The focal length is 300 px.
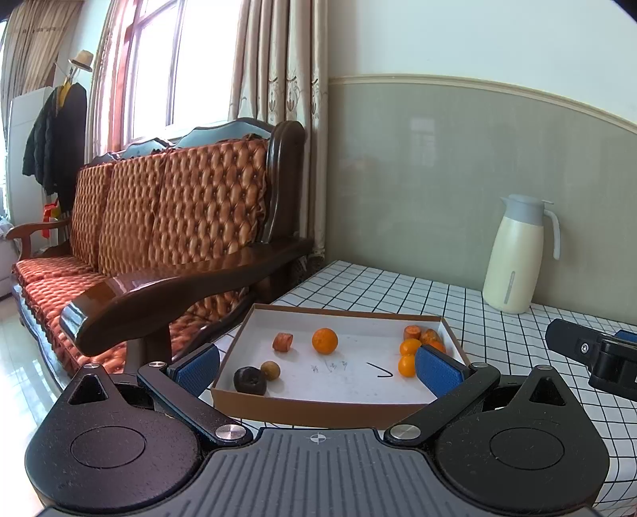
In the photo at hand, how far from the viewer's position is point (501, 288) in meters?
0.587

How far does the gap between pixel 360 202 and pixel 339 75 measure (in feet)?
1.319

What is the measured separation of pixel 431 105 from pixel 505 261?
44.4 centimetres

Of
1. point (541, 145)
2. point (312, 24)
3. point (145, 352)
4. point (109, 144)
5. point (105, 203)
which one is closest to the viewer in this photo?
point (145, 352)

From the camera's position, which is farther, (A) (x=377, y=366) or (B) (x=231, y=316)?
(B) (x=231, y=316)

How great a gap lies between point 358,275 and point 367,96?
0.511 meters

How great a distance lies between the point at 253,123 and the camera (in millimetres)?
797

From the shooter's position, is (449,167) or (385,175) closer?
(449,167)

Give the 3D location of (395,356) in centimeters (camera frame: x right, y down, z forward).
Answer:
(12.2, 13.1, 44.9)

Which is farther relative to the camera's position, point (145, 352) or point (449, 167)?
point (449, 167)

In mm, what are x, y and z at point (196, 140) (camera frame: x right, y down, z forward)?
(-412, -454, 881)

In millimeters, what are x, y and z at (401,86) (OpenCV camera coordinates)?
(231, -516, 678)

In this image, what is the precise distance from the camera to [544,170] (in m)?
0.566

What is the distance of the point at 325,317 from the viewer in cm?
49.3

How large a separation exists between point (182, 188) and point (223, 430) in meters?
0.964

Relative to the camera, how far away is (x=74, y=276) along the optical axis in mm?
1037

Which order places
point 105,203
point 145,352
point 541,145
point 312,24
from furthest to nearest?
point 105,203 > point 312,24 > point 541,145 > point 145,352

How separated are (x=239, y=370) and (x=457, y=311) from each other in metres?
0.482

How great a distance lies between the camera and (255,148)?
2.450 ft

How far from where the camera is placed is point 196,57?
104.4 centimetres

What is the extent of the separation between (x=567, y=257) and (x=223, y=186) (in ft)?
3.225

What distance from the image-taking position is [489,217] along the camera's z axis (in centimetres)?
67.8

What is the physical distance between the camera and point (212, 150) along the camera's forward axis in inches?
31.98
